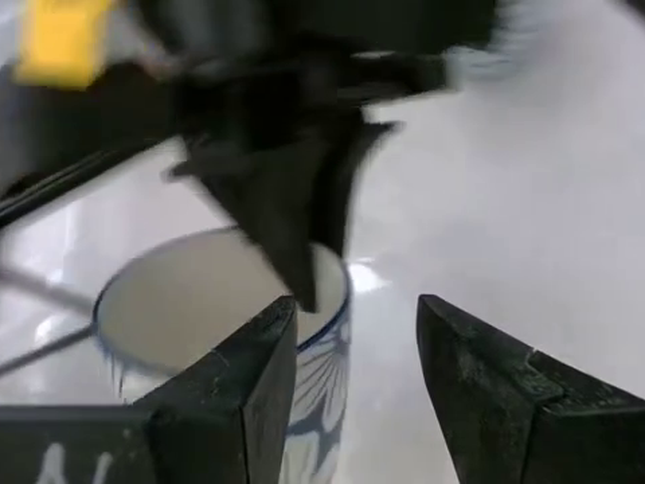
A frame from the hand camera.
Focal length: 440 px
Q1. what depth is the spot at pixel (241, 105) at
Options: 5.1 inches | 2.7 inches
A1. 5.1 inches

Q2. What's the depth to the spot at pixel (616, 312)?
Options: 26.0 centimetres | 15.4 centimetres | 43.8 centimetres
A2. 26.0 centimetres

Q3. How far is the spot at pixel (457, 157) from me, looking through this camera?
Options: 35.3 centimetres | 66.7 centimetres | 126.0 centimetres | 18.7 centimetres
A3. 35.3 centimetres

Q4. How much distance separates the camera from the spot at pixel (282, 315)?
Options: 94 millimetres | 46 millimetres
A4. 94 millimetres

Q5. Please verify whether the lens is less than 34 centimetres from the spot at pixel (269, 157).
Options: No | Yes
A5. Yes

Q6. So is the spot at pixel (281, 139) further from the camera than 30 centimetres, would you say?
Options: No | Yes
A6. No

